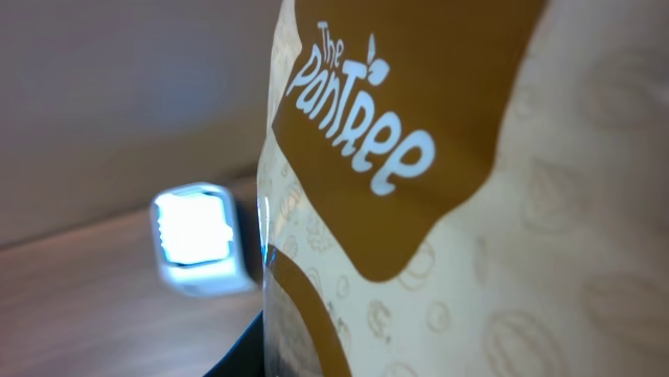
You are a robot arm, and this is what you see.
pixel (x=251, y=314) compared to pixel (x=105, y=235), nearer	pixel (x=251, y=314)
nearest pick (pixel (x=174, y=19), pixel (x=122, y=199))	pixel (x=174, y=19)
sensor-to-pixel (x=200, y=157) distance	444 mm
